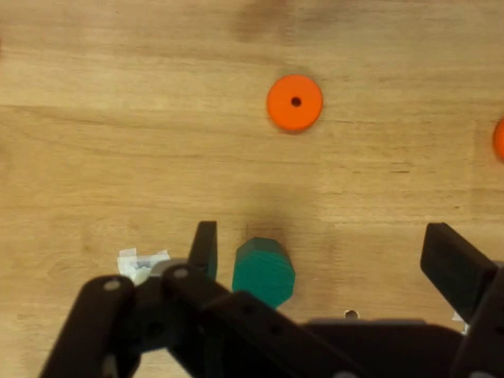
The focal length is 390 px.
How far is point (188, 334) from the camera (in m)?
0.117
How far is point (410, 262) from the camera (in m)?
0.280
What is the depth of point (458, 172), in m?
0.272
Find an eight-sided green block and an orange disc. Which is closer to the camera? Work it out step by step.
Eight-sided green block: pixel (263, 266), depth ~ 23.0 cm
Orange disc: pixel (295, 96), depth ~ 25.8 cm
Comparison: 23.0 < 25.8
Answer: eight-sided green block
